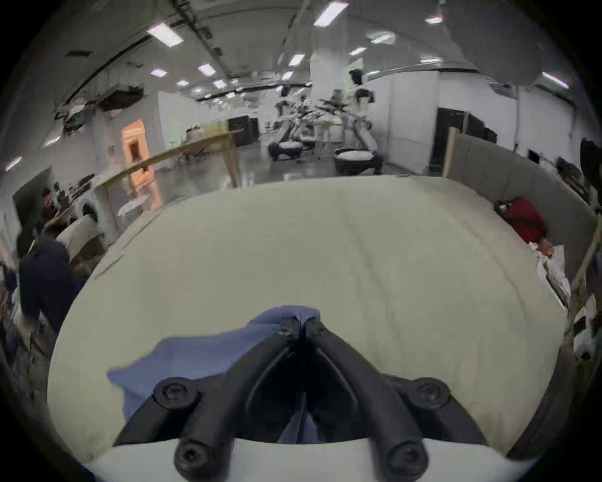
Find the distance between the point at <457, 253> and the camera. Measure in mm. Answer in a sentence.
From the viewpoint of this photo, the point at <457, 253> is 356 millimeters away.

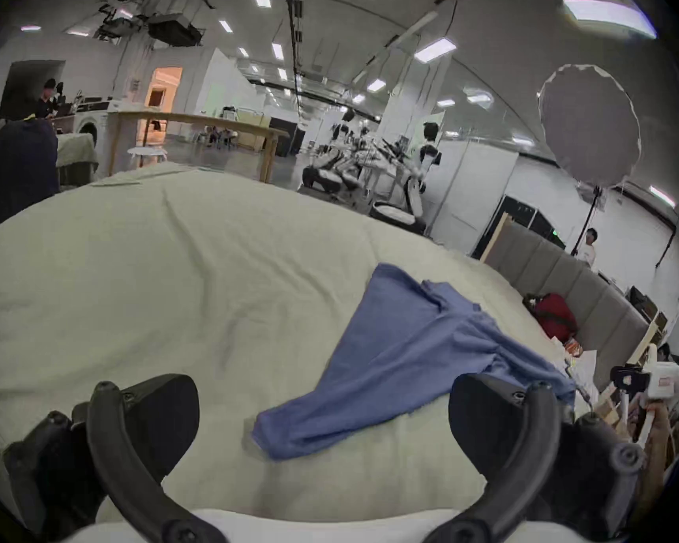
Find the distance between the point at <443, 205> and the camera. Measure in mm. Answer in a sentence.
From the viewpoint of this photo, the point at <443, 205> is 3314 millimeters away.

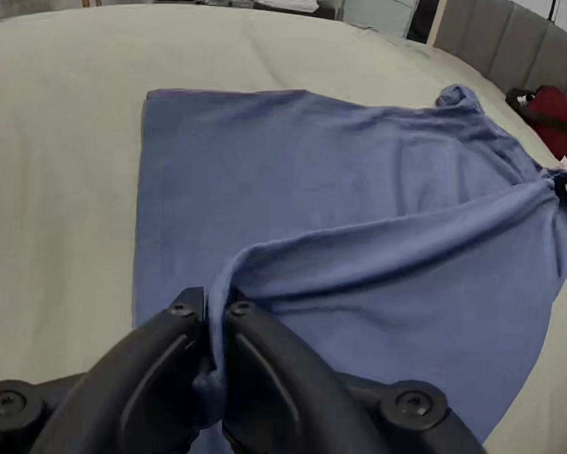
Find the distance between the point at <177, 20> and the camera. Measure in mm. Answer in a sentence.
From the viewpoint of this photo, the point at <177, 20> is 437 millimeters away.

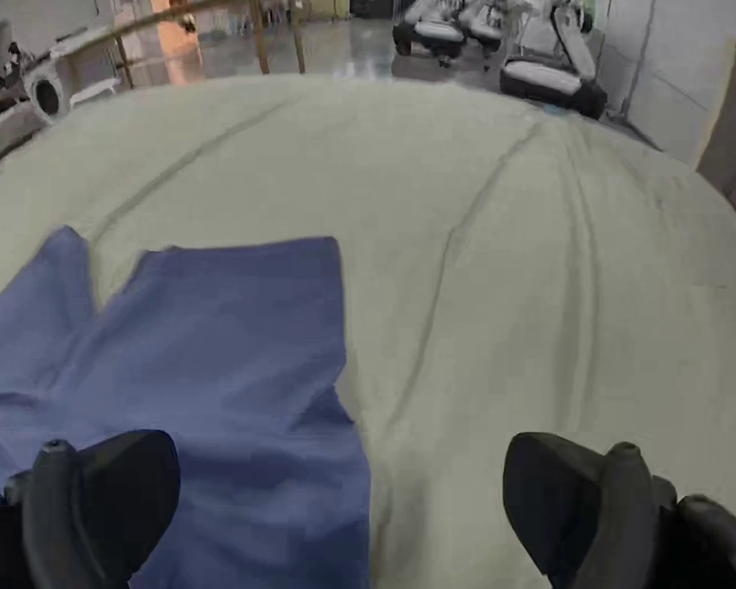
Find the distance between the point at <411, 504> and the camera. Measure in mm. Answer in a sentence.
From the viewpoint of this photo, the point at <411, 504> is 132 millimeters away.

